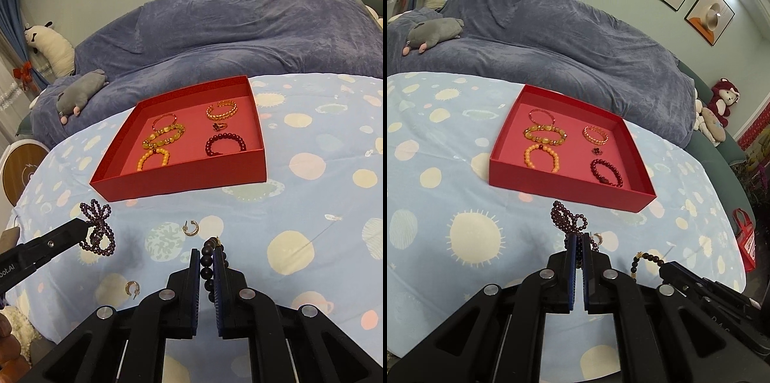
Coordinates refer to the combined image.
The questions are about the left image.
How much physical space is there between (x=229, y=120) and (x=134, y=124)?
0.194m

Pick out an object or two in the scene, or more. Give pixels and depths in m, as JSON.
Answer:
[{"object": "cloth", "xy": [335, 183], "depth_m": 0.189}, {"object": "open red box", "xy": [183, 176], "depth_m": 0.234}]

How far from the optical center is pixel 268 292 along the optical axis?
0.491 feet

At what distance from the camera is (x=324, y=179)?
198 mm

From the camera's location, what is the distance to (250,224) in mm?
199

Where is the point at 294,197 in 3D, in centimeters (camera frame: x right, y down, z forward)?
(11.2, 0.6, 19.9)

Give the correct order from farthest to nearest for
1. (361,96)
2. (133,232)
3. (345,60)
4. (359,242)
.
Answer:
1. (345,60)
2. (361,96)
3. (133,232)
4. (359,242)

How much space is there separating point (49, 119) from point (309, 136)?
141.5 centimetres

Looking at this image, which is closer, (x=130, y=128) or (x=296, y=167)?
(x=296, y=167)

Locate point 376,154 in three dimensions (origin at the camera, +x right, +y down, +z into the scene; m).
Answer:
(0.253, -0.059, 0.186)

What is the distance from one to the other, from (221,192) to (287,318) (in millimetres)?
184

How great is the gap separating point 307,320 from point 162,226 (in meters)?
0.200

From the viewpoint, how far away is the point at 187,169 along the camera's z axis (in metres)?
0.224

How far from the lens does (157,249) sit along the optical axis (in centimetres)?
22.0

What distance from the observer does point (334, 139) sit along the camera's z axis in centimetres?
22.8

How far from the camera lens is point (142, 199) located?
27.6 centimetres

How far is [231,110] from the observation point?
1.090 ft

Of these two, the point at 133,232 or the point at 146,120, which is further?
the point at 146,120
